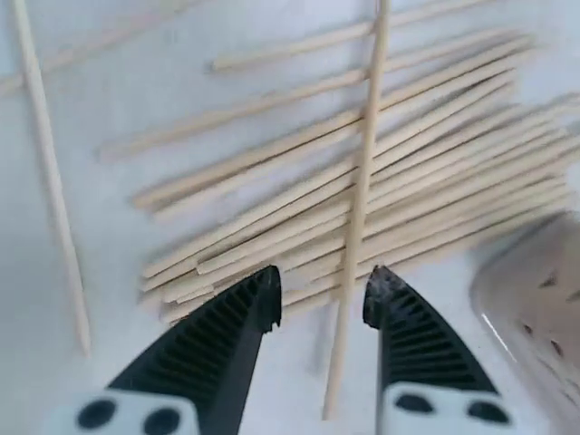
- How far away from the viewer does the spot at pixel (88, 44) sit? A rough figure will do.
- 0.17 m from the camera.
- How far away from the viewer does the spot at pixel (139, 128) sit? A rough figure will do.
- 0.18 m from the camera.
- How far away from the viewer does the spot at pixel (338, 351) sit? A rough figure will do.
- 0.19 m from the camera.
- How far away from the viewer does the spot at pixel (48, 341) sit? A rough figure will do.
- 0.18 m from the camera.
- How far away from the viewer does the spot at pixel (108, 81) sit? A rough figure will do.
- 0.17 m from the camera.
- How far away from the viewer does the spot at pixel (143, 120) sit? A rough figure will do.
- 0.18 m from the camera.
